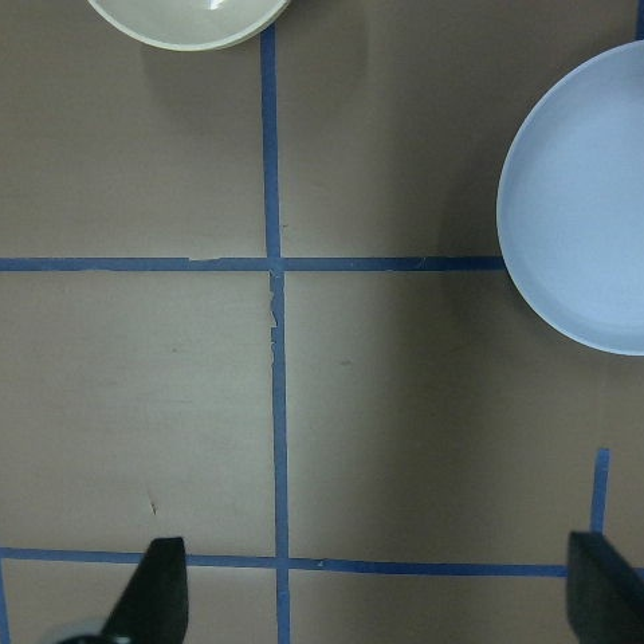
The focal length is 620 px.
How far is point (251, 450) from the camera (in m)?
0.482
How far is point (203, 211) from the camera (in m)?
0.447
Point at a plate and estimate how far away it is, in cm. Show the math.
Location: (623, 195)
Edge pixels: (623, 46), (623, 353)
Apparent span = 353 - 46 = 307 px
Real span ≈ 19.6 cm
Depth = focal length × real span / apparent span = 620 × 19.6 / 307 = 39.6 cm
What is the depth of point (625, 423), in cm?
45.7
